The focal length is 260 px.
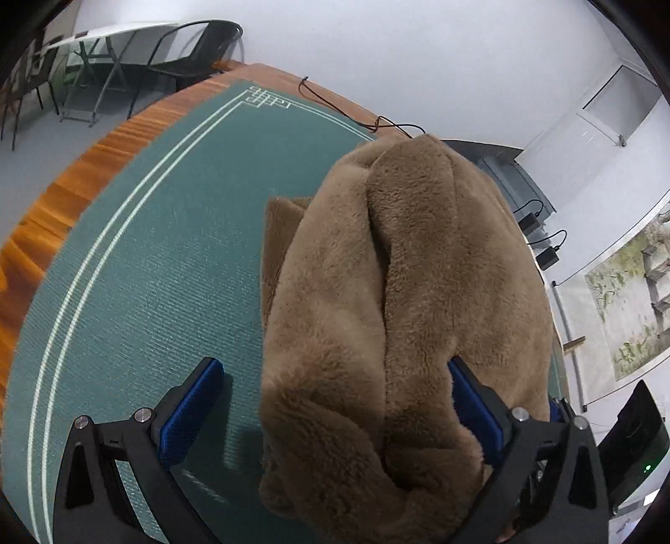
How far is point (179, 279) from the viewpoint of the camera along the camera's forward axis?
0.415 feet

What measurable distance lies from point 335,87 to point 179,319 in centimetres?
190.5

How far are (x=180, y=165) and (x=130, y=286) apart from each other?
112mm

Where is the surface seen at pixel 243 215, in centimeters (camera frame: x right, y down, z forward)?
(-6.2, -4.9, 17.3)

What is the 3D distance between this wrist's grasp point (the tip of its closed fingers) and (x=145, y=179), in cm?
17.8

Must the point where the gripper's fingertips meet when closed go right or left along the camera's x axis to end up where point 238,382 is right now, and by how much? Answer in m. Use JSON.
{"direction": "left", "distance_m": 0.046}

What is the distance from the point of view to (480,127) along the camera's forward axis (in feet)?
4.98

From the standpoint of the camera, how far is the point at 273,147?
9.18 inches

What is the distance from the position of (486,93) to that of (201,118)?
6.861 feet

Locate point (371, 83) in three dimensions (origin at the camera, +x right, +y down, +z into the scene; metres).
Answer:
(0.282, -1.391, 1.370)

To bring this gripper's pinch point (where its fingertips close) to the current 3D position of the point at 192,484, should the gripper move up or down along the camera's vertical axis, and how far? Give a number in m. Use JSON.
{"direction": "down", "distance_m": 0.057}

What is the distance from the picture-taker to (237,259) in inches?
6.00

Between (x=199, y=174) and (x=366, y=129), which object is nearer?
(x=199, y=174)

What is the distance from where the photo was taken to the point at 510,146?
1.60m

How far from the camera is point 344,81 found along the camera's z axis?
1372 millimetres

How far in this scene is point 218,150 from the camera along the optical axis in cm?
19.4

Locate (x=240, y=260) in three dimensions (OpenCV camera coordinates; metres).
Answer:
(-0.056, -0.015, 0.153)

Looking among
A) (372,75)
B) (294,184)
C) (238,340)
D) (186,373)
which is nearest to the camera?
(186,373)

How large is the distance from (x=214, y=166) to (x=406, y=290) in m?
0.18

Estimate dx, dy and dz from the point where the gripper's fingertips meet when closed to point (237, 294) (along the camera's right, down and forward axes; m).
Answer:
(-0.053, -0.029, 0.010)

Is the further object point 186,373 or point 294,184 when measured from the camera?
point 294,184

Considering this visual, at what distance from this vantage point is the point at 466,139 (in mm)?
1638

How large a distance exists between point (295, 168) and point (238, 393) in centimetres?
20.5

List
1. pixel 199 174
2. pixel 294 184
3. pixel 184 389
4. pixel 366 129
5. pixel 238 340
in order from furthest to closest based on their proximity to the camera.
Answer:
1. pixel 366 129
2. pixel 294 184
3. pixel 199 174
4. pixel 238 340
5. pixel 184 389

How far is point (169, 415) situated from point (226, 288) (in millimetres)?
87

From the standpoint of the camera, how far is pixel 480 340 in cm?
10.0

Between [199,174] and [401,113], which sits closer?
[199,174]
